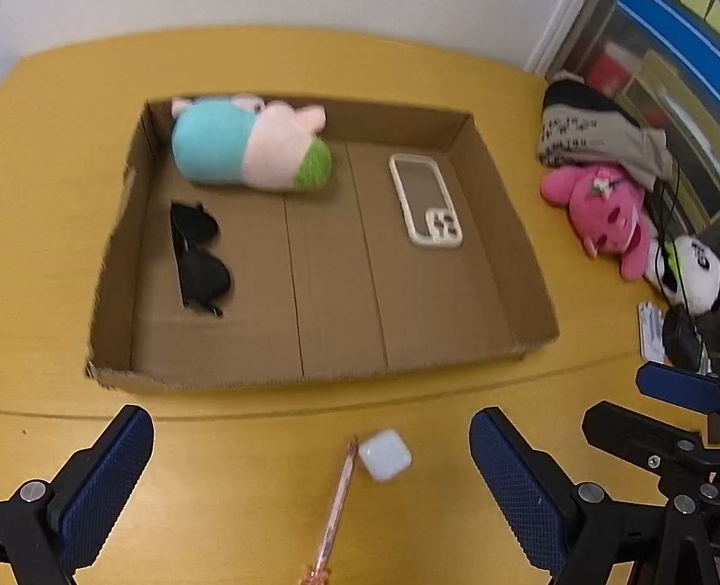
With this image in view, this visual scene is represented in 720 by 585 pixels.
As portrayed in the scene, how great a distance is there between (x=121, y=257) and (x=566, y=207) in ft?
2.305

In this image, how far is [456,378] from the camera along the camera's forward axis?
416mm

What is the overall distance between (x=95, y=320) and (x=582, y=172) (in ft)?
2.536

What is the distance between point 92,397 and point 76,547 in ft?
1.067

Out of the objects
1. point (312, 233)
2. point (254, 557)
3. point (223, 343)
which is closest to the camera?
point (254, 557)

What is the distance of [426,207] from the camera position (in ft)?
1.681

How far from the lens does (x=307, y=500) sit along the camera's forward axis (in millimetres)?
318

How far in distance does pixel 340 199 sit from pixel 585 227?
0.415 metres

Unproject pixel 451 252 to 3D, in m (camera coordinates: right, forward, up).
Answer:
(0.121, 0.494, 0.051)

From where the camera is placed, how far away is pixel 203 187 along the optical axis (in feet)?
1.444

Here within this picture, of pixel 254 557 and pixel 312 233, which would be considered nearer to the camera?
pixel 254 557

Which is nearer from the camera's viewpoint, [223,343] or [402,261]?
[223,343]

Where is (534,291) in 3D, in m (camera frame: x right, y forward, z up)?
(0.207, 0.423, 0.001)

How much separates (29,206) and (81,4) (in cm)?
51.9

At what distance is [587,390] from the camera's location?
461 mm

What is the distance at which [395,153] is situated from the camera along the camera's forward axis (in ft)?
1.821

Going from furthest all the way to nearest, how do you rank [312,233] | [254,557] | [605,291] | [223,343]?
[605,291] > [312,233] > [223,343] > [254,557]

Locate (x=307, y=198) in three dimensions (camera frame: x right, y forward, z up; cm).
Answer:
(-6.5, 47.2, 11.9)

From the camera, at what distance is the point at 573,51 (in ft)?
2.706

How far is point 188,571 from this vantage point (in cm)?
25.6

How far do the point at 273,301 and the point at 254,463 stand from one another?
16.8 centimetres

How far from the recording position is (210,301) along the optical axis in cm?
37.3
